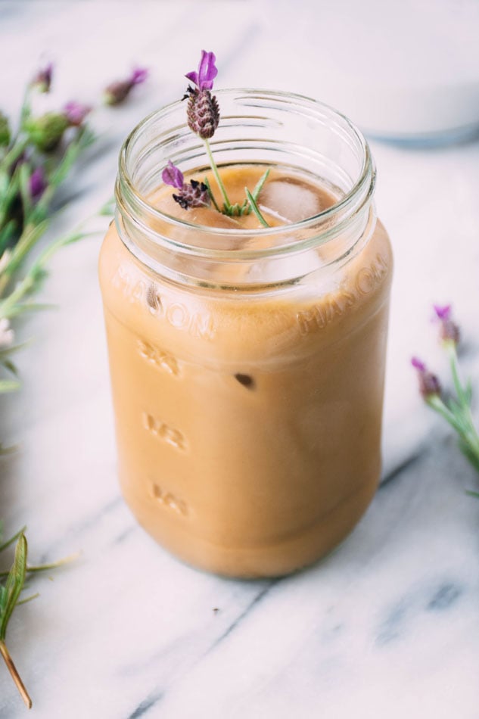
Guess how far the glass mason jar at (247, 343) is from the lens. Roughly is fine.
36 cm

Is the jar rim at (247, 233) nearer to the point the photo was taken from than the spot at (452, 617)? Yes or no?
yes

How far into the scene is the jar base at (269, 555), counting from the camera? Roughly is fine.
41 cm

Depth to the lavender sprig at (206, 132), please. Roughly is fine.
35 cm

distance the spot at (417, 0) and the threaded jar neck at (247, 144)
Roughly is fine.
18 cm

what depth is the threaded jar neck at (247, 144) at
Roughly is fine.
41 cm

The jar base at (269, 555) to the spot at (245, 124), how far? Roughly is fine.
13 cm

